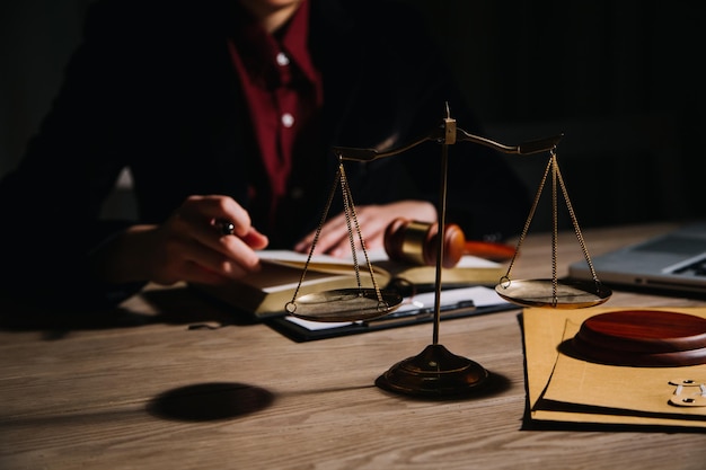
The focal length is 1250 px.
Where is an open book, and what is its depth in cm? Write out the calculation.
Location: (337, 275)
Endpoints: (197, 289), (502, 266)
Size in pixels = √((502 − 197)² + (289 − 266)²) = 306 px
True size ≈ 32.7 cm
Depth = focal length × true size / size in pixels = 1250 × 32.7 / 306 = 133.6 cm
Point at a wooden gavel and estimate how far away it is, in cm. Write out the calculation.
Location: (426, 244)
Endpoints: (385, 238), (513, 253)
Size in pixels = √((513 − 385)² + (253 − 238)²) = 129 px
True size ≈ 14.3 cm
Depth = focal length × true size / size in pixels = 1250 × 14.3 / 129 = 138.6 cm
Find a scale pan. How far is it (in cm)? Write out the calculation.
Location: (553, 295)
Endpoints: (495, 291), (611, 294)
Size in pixels = √((611 − 495)² + (294 − 291)²) = 116 px
True size ≈ 10.1 cm
Depth = focal length × true size / size in pixels = 1250 × 10.1 / 116 = 108.8 cm
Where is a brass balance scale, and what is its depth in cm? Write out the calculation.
Location: (382, 302)
Endpoints: (294, 316), (570, 203)
Size in pixels = √((570 − 294)² + (316 − 203)²) = 298 px
True size ≈ 25.4 cm
Depth = focal length × true size / size in pixels = 1250 × 25.4 / 298 = 106.5 cm
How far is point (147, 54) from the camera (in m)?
1.817
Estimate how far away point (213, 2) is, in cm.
179.1
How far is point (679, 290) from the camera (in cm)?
136.8
